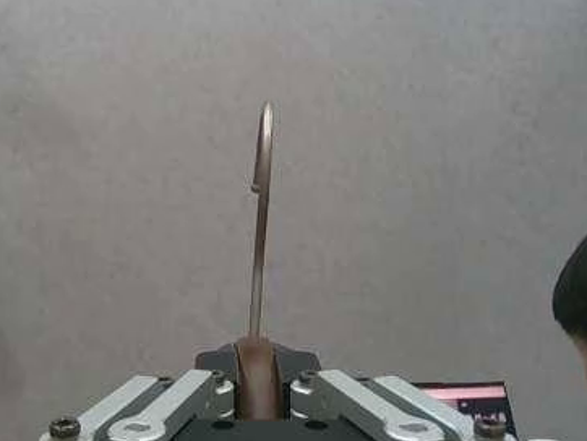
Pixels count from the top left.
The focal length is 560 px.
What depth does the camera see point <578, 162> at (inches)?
It's about 58.3 inches away.

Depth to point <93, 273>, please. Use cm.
The depth is 128.1 centimeters.

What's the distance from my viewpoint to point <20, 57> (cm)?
130.3 centimeters, roughly.

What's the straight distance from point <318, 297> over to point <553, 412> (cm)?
~61.4 centimeters

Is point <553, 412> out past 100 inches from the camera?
no

